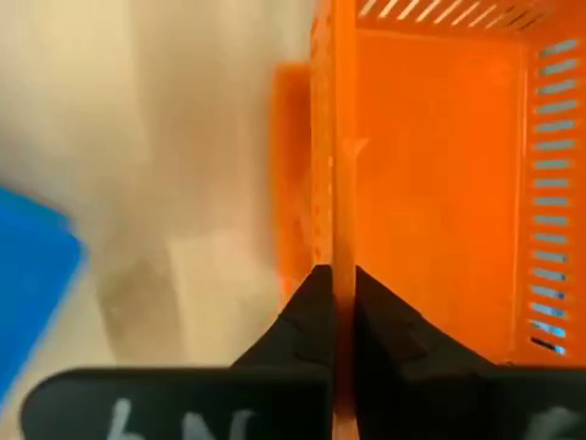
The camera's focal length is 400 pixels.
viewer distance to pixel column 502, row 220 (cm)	22.4
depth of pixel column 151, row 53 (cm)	20.7
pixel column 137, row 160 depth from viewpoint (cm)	22.3
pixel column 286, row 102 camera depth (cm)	23.8
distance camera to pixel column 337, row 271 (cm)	8.3
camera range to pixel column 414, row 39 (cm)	20.2
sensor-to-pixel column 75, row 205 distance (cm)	22.0
